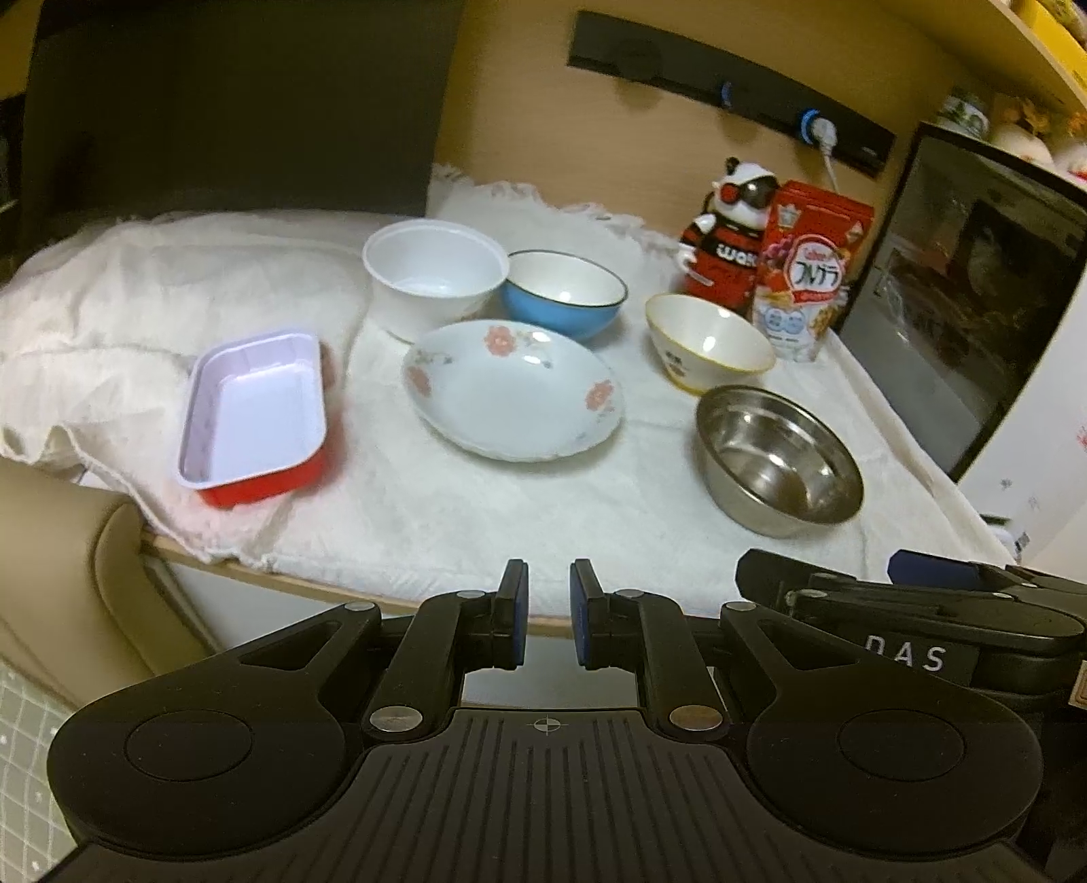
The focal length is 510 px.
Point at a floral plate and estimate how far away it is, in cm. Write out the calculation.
Pixel: (510, 389)
Edge pixels: (406, 388), (622, 395)
Span in pixels = √((622 − 406)² + (395 − 388)²) = 216 px
Actual span ≈ 18.4 cm
Depth = focal length × actual span / span in pixels = 510 × 18.4 / 216 = 43.4 cm
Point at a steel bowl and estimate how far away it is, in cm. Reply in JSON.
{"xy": [777, 459], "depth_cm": 46.2}
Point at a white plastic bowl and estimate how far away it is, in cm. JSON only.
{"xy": [435, 276], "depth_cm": 54.6}
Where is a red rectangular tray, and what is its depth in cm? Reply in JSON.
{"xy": [255, 418], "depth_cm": 37.1}
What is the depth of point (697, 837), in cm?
3.9
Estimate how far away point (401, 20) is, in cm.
40.3
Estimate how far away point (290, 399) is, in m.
0.391
